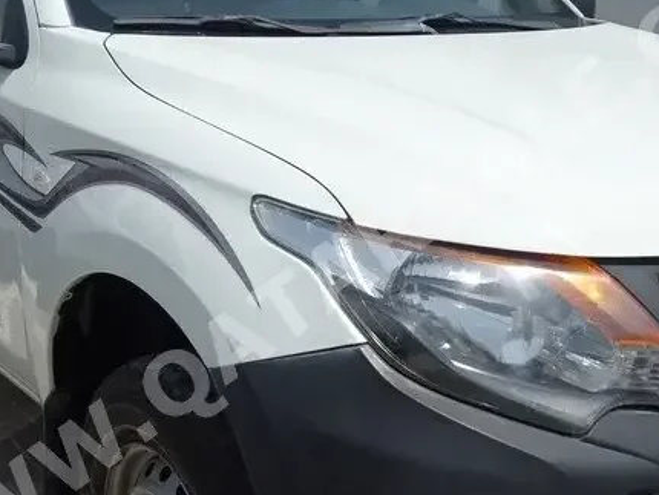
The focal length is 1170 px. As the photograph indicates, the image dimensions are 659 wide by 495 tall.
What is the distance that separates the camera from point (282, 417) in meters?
1.86

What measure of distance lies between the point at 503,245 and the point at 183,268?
0.59 meters

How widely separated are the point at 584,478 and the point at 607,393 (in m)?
0.14

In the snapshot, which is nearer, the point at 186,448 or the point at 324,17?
the point at 186,448

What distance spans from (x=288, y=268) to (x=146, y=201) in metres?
0.43

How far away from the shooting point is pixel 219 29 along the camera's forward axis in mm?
2691

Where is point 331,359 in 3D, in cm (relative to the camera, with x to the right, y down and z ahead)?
(0, 18, 183)

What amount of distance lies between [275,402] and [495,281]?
40 centimetres

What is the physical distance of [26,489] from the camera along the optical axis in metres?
3.54

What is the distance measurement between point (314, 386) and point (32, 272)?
3.37 feet

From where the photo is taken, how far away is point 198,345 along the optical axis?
203 cm

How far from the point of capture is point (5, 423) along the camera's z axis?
13.1 feet

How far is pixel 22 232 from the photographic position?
266 centimetres

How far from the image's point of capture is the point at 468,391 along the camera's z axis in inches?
70.4

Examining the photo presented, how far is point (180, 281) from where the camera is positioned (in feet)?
6.82

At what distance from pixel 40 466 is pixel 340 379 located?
4.80 ft

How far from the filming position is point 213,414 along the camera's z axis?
205 cm

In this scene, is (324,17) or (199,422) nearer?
(199,422)

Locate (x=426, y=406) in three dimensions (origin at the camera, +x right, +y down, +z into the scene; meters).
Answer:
(0.15, 0.24, 1.78)

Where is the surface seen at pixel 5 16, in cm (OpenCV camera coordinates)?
(-77, -55, 281)
